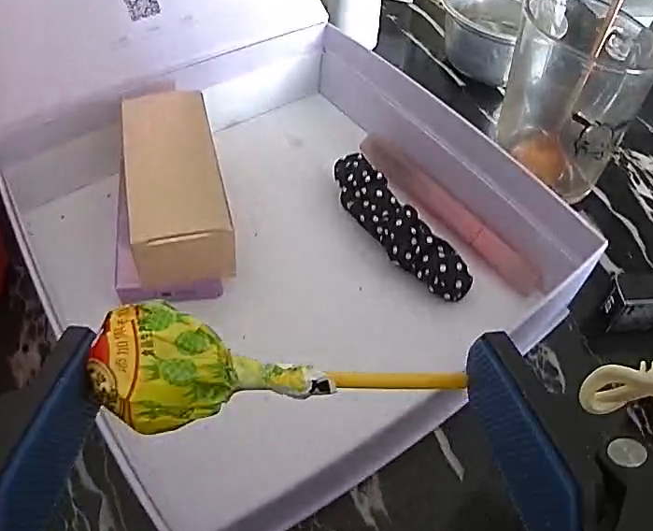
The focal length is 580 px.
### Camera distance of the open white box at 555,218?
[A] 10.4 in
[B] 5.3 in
[A] 10.4 in

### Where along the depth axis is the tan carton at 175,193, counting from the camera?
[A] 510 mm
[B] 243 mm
[B] 243 mm

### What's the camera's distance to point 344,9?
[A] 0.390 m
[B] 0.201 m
[A] 0.390 m

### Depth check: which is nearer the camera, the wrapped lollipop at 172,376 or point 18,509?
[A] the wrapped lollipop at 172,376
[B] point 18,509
[B] point 18,509

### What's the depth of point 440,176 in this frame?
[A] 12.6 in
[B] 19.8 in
[A] 12.6 in

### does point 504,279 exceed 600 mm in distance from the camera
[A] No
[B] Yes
[A] No

